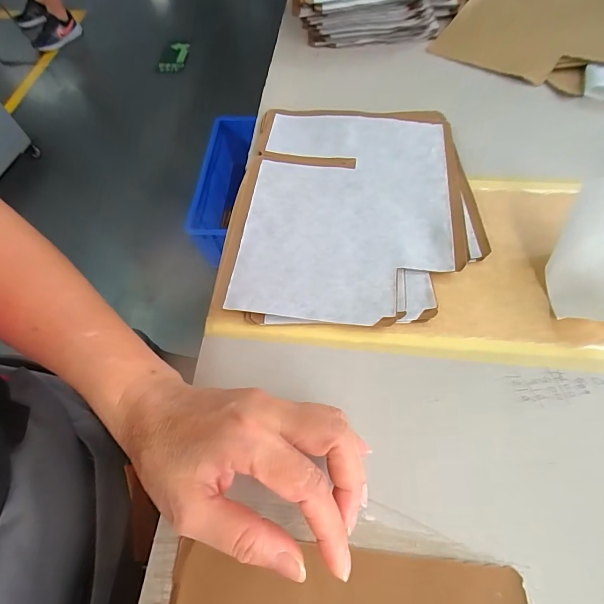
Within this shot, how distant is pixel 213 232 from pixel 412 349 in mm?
850

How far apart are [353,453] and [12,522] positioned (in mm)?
203

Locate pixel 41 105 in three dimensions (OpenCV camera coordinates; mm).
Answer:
(-1439, -1087, 2028)

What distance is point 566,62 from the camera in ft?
1.304

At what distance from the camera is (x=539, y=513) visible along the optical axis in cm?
21.5

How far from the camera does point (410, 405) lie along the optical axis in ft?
0.812

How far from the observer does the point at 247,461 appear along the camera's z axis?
0.569 feet

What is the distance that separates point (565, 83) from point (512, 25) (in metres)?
0.125

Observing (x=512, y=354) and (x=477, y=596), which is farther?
(x=512, y=354)

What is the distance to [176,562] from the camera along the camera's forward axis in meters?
0.209

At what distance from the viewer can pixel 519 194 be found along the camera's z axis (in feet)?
1.087

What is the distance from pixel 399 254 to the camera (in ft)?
0.980

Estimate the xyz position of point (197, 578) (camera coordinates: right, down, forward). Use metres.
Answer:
(-0.059, 0.155, 0.206)

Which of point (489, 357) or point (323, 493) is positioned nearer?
point (323, 493)

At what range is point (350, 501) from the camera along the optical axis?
0.186 meters

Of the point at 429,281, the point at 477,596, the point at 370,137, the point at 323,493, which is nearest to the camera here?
the point at 323,493

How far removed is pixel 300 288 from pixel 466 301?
0.421ft

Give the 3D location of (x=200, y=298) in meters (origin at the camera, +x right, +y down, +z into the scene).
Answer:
(-0.616, -0.018, 2.227)

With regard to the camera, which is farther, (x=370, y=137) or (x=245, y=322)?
(x=370, y=137)

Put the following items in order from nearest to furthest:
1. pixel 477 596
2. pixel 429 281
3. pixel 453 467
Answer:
pixel 477 596, pixel 453 467, pixel 429 281

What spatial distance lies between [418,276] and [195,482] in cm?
21.1

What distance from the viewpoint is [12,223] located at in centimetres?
25.7

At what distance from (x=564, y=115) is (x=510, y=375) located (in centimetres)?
30.9
